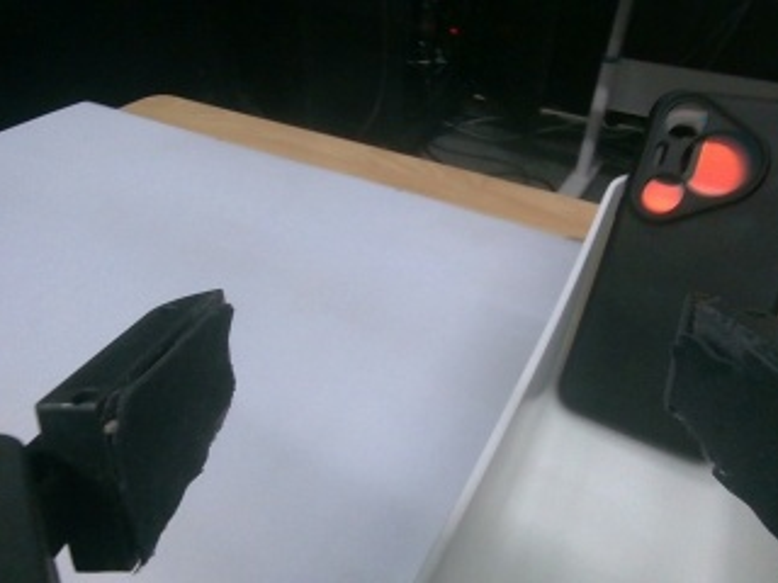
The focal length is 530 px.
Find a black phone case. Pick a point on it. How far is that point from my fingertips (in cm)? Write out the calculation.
Where the fingertips would meet: pixel (437, 321), depth ≈ 11.2 cm
Black phone case: pixel (716, 246), depth ≈ 23.7 cm
Ahead = object depth - fingertip depth = 23.7 - 11.2 = 12.5 cm
Right of the fingertips ≈ 13.6 cm
Down from the fingertips ≈ -2.6 cm
Distance = √(ahead² + right² + down²) = √(12.5² + 13.6² + (-2.6)²) = 18.7 cm
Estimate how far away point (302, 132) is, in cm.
56.9
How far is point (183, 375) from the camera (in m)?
0.077
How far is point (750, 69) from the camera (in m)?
1.487
